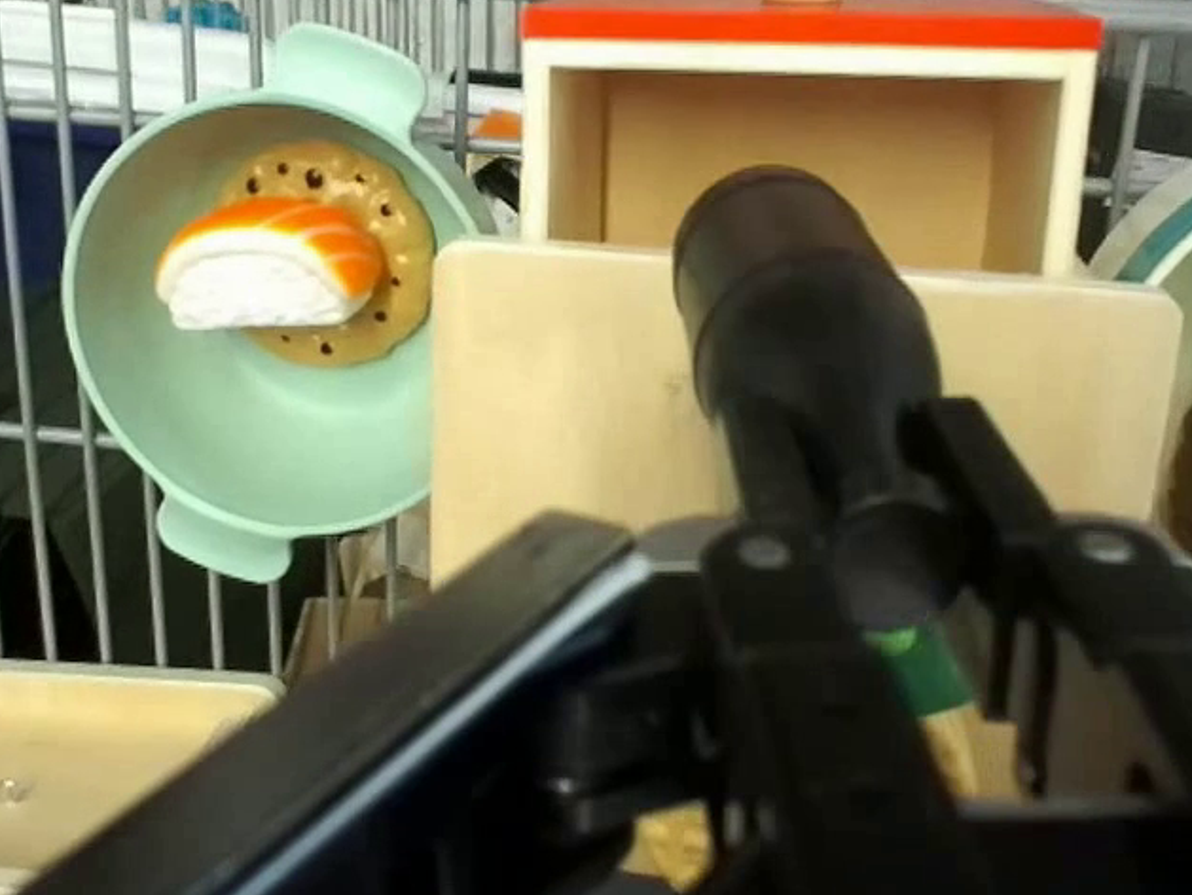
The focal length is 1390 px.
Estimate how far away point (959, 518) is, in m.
0.151
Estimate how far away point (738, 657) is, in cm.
10.2
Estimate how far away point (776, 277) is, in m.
0.192
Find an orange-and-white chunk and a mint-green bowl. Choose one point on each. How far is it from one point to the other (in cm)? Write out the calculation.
Orange-and-white chunk: at (273, 264), depth ≈ 35.7 cm
Mint-green bowl: at (283, 450), depth ≈ 39.8 cm
Difference in the image plane ≈ 5.1 cm
Depth difference = 39.8 - 35.7 = 4.1 cm
Distance = sqrt(difference in the image plane^2 + depth difference^2) = sqrt(5.1^2 + 4.1^2) = 6.5 cm
